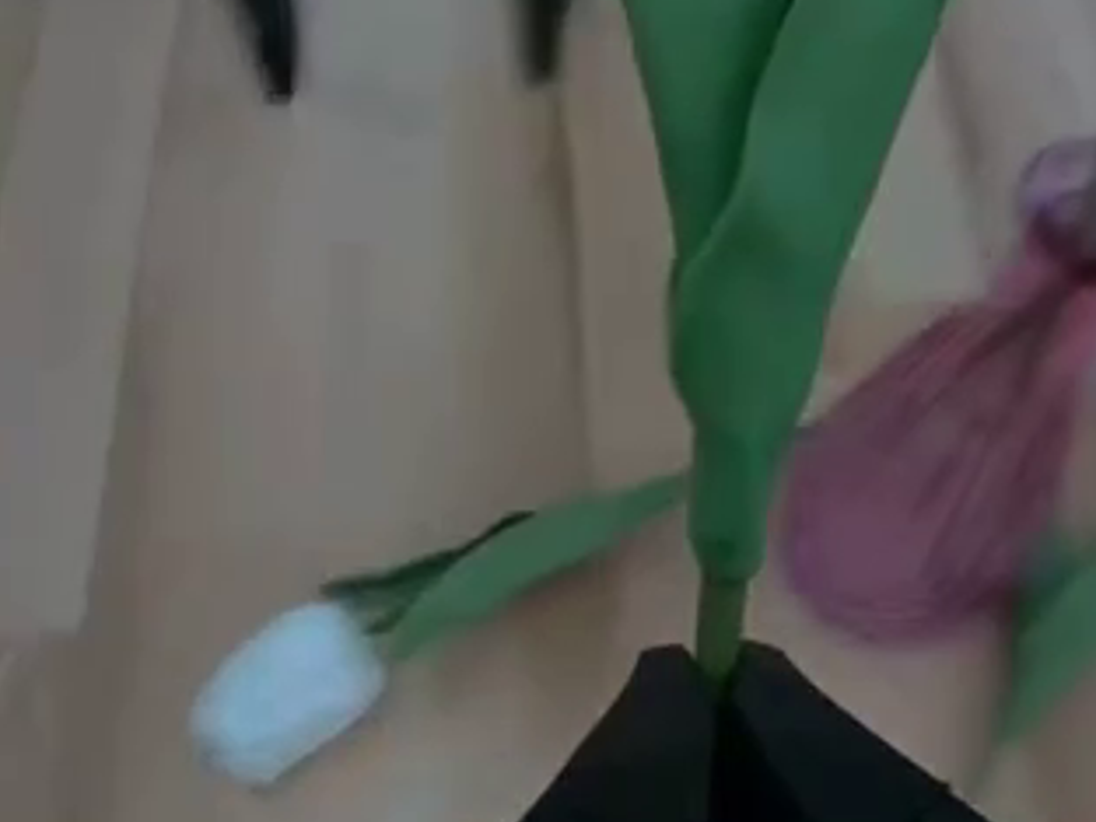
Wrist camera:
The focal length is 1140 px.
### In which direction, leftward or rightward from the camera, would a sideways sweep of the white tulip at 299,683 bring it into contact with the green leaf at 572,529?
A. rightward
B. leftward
A. rightward

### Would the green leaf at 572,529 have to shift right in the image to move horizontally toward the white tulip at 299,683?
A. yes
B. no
B. no

